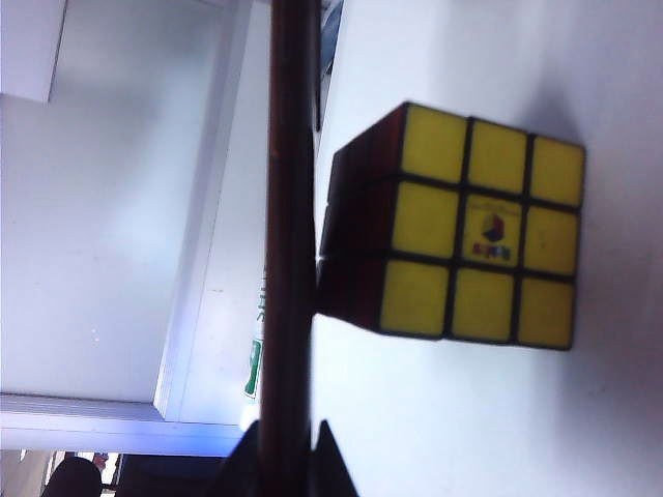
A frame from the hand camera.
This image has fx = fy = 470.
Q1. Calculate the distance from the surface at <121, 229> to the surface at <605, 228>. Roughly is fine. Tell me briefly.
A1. Around 59 centimetres, point to point.

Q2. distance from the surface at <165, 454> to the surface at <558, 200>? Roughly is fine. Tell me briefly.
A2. Close to 63 centimetres.

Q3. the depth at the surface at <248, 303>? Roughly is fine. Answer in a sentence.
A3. The depth is 64 centimetres.

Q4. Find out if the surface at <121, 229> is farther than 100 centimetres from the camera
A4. No.

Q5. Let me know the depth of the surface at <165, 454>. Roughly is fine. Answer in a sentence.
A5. Its depth is about 62 centimetres.

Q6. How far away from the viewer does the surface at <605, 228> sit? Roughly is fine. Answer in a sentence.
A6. That's 13 centimetres.

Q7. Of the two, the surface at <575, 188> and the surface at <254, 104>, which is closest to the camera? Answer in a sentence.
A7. The surface at <575, 188> is nearer.

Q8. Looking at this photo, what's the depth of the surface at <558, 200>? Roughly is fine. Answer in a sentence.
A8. The surface at <558, 200> sits about 13 centimetres away.

